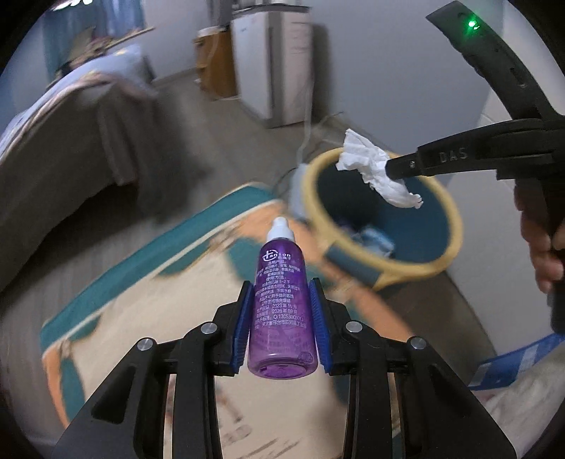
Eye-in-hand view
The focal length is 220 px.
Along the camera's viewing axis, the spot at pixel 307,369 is 82 millimetres out.
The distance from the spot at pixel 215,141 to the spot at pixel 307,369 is 978 millimetres.
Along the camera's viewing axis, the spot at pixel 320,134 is 893 millimetres out.
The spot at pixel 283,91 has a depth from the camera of 809 millimetres.
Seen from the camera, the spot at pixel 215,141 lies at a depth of 880 millimetres.
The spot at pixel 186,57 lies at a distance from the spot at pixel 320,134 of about 2585 millimetres.
